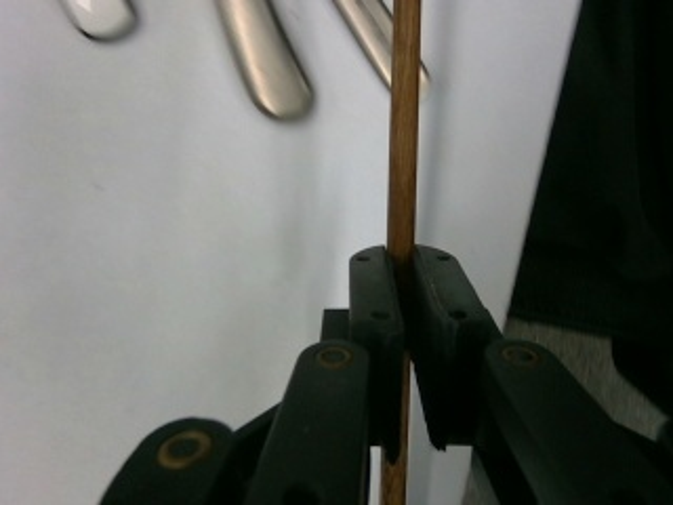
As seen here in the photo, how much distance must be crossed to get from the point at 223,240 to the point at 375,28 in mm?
81

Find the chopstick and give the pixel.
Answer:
[400,127]

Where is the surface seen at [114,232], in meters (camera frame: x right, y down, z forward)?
(-0.071, -0.006, 0.150)

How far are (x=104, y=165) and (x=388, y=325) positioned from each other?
0.115 metres

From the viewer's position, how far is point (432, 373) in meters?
0.081

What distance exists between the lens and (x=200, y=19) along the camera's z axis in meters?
0.140

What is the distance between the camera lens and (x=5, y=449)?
6.34 inches

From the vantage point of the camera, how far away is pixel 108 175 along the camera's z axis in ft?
0.484

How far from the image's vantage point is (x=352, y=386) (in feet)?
0.208

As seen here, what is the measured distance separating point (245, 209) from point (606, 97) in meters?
0.155

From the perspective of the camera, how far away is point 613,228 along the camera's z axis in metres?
0.218

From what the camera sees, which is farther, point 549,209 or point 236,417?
point 549,209

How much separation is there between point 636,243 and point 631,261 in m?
0.014

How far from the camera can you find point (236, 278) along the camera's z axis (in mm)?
151

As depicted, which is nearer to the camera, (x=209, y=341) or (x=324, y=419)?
(x=324, y=419)

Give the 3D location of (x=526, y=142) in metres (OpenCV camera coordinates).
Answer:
(0.061, -0.035, 0.142)

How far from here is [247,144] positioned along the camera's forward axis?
5.71 inches

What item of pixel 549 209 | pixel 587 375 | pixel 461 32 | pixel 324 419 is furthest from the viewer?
pixel 587 375
